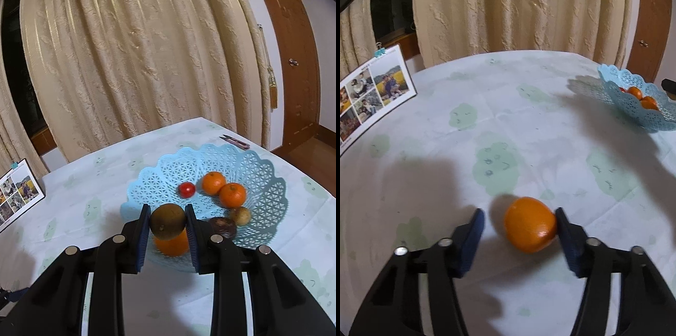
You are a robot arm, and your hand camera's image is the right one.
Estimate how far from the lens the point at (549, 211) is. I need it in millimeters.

106

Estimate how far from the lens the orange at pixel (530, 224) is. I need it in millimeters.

97

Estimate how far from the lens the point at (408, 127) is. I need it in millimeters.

218

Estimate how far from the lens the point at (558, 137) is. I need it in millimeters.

185

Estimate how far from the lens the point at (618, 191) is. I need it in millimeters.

137

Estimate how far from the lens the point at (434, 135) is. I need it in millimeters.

199

